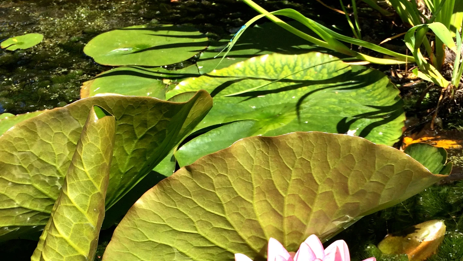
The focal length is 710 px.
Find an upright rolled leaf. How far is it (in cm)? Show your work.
Location: (254, 204)
Edges: (103, 256), (410, 158)
Apparent size = √((410 - 103)² + (256 - 158)²) = 322 px
Actual size ≈ 21.8 cm
Distance = focal length × actual size / apparent size = 710 × 21.8 / 322 = 48.1 cm
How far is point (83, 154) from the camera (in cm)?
41.8
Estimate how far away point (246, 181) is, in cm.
47.2
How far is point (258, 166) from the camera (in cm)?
47.1
